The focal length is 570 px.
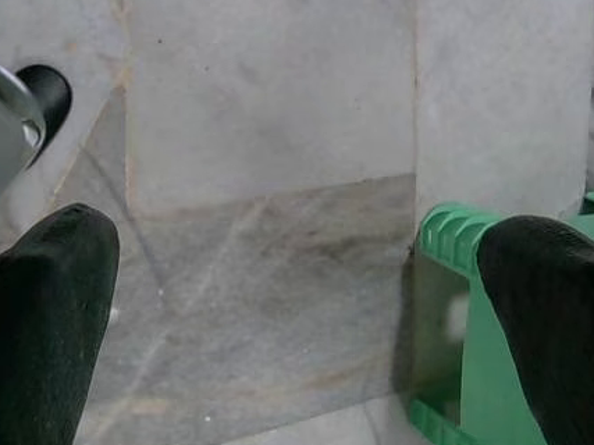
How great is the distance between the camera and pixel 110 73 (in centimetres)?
58.5

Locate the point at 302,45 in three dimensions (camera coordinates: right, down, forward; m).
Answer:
(0.006, -0.207, 0.652)

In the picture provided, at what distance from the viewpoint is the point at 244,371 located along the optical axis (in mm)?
713

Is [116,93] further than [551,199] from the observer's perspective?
No

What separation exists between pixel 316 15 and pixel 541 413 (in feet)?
2.05

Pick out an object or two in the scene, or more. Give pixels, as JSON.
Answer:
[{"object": "green plastic crate", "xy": [493, 373]}]

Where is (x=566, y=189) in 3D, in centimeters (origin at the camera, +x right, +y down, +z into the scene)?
(39.9, -4.9, 86.7)

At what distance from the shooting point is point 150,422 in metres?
0.68

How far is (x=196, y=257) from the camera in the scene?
66.0 cm

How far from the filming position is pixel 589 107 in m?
0.86

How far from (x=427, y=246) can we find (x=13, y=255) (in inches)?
28.01

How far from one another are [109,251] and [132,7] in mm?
552

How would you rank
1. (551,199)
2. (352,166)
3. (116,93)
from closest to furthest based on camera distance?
(116,93)
(352,166)
(551,199)

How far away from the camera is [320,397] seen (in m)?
0.76

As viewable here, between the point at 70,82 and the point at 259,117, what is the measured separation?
0.697 ft

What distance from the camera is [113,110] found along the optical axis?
0.59 m

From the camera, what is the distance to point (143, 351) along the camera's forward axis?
25.99 inches

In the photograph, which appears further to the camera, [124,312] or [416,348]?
[416,348]
